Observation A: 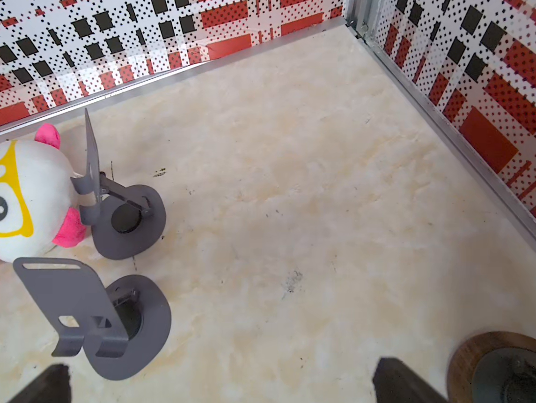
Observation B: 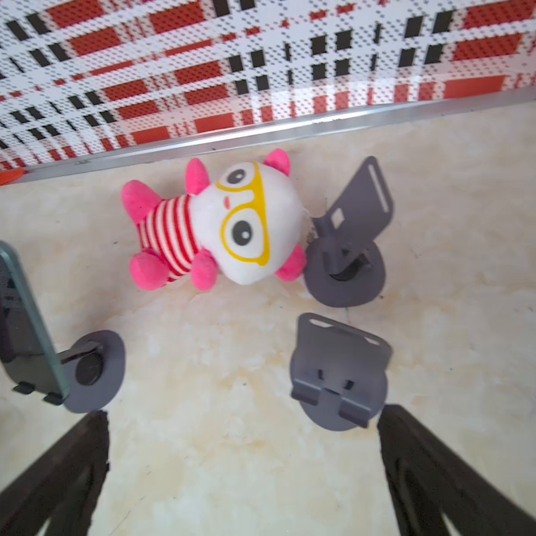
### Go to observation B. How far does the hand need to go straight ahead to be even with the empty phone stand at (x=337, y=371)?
About 9.4 cm.

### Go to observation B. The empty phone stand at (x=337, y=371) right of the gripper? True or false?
True.

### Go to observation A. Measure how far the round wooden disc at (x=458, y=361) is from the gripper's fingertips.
About 23.3 cm.

